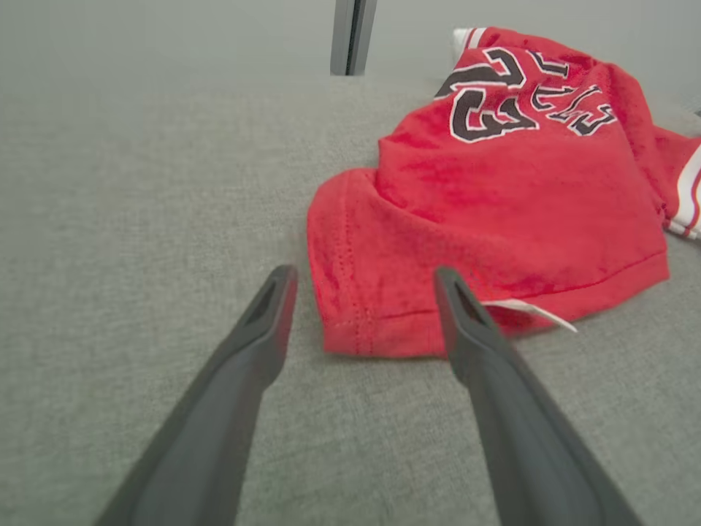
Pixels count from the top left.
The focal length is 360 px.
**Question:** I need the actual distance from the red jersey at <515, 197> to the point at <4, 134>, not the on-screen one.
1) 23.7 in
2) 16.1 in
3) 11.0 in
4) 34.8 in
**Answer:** 3

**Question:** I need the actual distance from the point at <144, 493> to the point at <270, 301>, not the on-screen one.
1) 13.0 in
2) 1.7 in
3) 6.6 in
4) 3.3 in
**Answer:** 2

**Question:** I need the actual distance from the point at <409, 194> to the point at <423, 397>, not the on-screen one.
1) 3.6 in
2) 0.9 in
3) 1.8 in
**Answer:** 1

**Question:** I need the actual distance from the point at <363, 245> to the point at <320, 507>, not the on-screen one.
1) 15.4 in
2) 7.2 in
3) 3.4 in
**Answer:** 3

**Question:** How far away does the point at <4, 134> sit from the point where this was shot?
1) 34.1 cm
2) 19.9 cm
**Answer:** 2

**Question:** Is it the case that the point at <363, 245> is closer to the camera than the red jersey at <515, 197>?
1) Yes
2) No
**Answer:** 1

